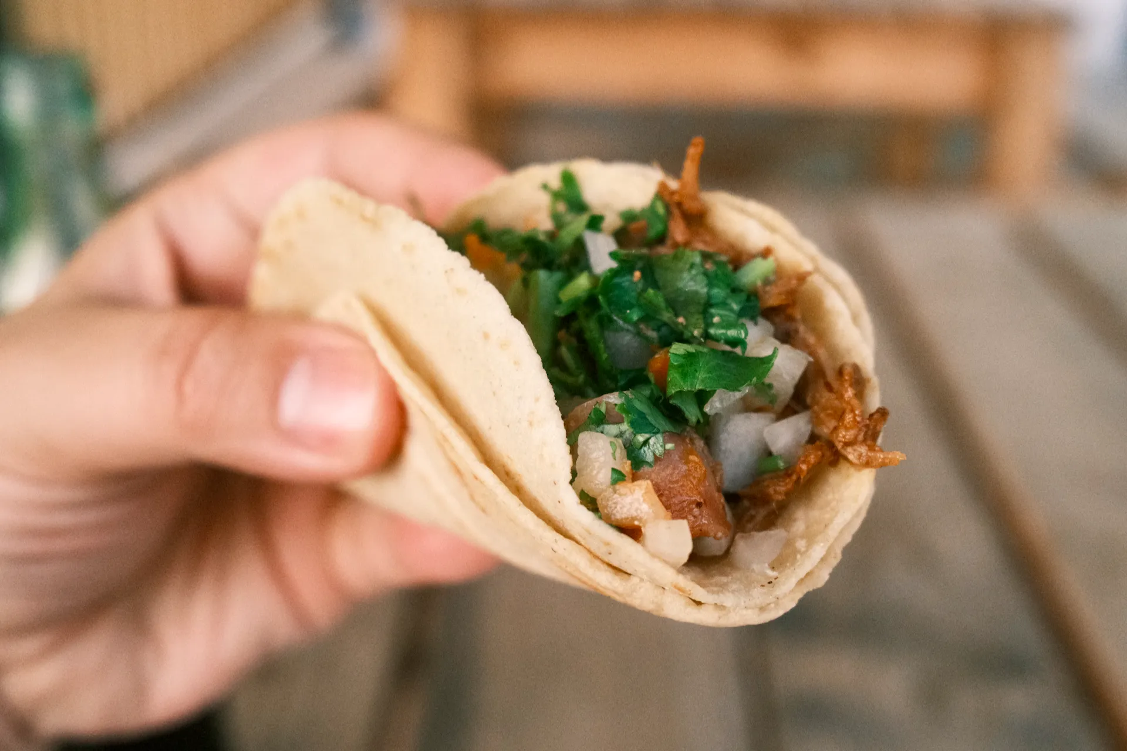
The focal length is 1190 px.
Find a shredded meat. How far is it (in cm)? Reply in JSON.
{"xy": [831, 437], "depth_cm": 16.3}
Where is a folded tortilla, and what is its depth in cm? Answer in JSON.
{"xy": [510, 399], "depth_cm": 15.8}
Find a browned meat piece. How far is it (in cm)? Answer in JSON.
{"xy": [691, 208], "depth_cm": 17.7}
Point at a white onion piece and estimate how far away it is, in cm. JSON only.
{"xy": [739, 446], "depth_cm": 16.8}
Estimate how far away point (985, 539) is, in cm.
23.3
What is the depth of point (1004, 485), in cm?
24.2
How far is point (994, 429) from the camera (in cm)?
25.9
